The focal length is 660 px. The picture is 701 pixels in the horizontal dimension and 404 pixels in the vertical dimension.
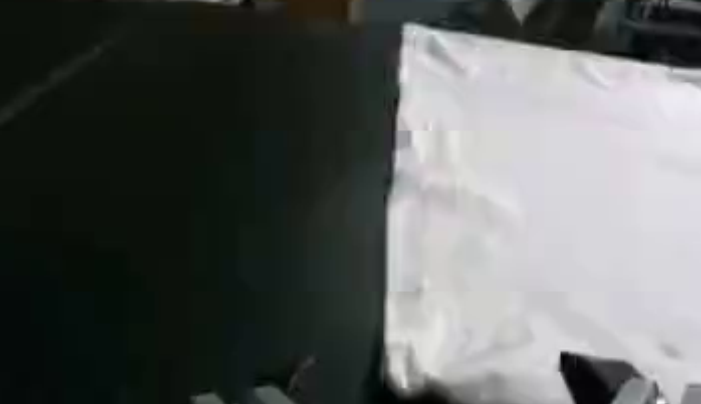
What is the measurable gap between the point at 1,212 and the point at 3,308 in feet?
0.243

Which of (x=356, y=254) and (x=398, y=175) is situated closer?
(x=356, y=254)

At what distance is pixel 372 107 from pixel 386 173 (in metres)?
0.109

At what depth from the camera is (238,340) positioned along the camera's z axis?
0.284 m

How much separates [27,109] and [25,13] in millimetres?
211

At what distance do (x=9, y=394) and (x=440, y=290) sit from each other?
0.186 meters

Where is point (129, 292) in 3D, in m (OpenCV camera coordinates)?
(-0.097, 0.040, 0.301)

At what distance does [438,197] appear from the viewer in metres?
0.406

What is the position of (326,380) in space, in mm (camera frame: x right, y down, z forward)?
(-9, 72, 268)

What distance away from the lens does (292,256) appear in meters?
0.341

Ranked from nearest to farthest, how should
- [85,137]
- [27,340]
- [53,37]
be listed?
[27,340] < [85,137] < [53,37]

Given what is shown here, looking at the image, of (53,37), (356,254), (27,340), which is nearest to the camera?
(27,340)

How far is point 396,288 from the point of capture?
0.324 m

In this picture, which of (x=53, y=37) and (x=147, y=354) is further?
(x=53, y=37)

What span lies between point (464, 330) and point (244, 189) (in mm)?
161

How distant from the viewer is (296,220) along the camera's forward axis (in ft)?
1.222

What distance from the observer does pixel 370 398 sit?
26.1 centimetres

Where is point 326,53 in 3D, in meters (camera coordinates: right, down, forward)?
(-0.021, -0.141, 0.634)

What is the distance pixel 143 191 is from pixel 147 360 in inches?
5.15

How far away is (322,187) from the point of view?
0.405m

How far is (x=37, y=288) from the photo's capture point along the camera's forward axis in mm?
296

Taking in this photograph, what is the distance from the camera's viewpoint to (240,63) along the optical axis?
1.892 feet
